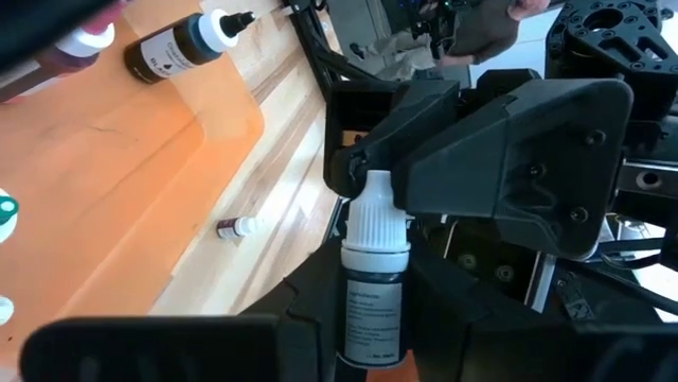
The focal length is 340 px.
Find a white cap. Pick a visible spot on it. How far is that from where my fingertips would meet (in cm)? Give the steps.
Where the fingertips would meet: at (373, 254), depth: about 11.0 cm
White cap: at (377, 222), depth: about 8.7 cm
Ahead = object depth - fingertip depth = 8.7 - 11.0 = -2.3 cm
Right of the fingertips: about -0.1 cm
Down from the fingertips: about -1.2 cm
Total distance = sqrt(ahead^2 + right^2 + down^2) = sqrt((-2.3)^2 + (-0.1)^2 + (-1.2)^2) = 2.6 cm
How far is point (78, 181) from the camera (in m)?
0.240
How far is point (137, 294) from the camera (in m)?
0.268
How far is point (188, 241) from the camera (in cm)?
31.8
